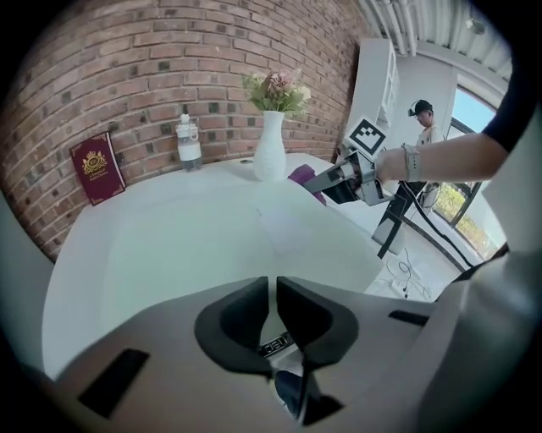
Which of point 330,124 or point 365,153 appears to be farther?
point 330,124

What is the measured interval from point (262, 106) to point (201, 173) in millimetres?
306

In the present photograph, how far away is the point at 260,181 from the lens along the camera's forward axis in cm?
40.1

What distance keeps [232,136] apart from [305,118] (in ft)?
1.700

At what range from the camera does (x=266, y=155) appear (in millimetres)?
338

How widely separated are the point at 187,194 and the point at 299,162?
51.9 cm

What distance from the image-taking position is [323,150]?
101.3 centimetres

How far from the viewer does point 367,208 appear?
344 mm

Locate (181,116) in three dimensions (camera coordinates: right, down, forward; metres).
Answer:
(-0.297, -0.334, 0.312)

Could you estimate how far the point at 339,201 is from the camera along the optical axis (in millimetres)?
280

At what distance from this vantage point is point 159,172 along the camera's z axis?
403 mm

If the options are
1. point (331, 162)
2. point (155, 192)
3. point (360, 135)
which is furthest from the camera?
point (331, 162)

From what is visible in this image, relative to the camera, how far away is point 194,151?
0.391 meters

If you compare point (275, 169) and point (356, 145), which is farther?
point (275, 169)

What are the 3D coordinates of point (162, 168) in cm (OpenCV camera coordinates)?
(-43.1, -18.7, 40.3)

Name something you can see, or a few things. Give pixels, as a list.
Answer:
- person [421,119]

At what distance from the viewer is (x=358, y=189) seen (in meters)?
0.220

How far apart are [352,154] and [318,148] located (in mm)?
931
